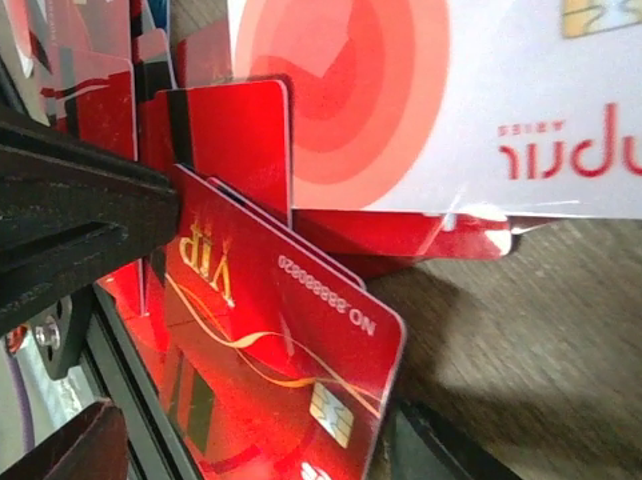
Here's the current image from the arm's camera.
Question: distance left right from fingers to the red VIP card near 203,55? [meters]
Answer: 0.014 left

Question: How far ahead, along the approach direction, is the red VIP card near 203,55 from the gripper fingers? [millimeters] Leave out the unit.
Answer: 64

